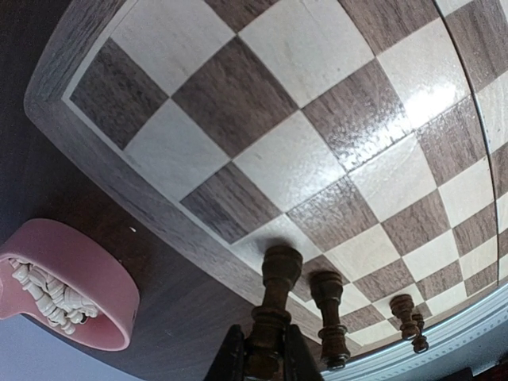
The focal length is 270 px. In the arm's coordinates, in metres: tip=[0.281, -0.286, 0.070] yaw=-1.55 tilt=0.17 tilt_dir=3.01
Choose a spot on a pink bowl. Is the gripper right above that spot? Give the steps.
Pink bowl: at (48, 244)
Going straight down, the gripper lands at: (264, 337)
Error right in the picture ≈ -0.139 m
Error up in the picture ≈ -0.002 m
Picture right, in the arm's axes = (cos(yaw), sin(yaw)) = (cos(-1.55), sin(-1.55)) = (0.021, -1.000)
Picture up, in the arm's axes = (-sin(yaw), cos(yaw)) = (1.000, 0.021)
Move = error right · picture right + error up · picture up = -0.139 · (0.021, -1.000) + (-0.002) · (1.000, 0.021) = (-0.005, 0.139) m
New position = tip + move = (0.281, -0.286) + (-0.005, 0.139) = (0.276, -0.147) m
Distance to move = √((-0.005)² + 0.139²) = 0.139 m
Lined up (within 0.02 m)? 0.139 ≥ 0.02, so no
